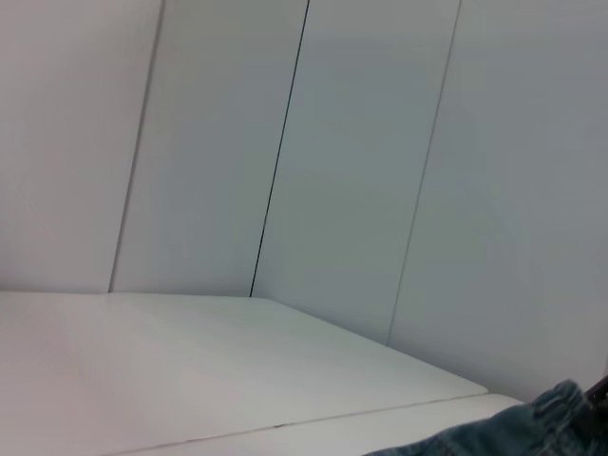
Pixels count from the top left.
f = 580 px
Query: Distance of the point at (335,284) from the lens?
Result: approx. 1.250 m
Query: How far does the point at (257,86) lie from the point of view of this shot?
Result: approx. 1.241 m
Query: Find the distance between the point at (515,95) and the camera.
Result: approx. 1.019 m
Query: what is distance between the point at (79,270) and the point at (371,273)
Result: approx. 0.564 m
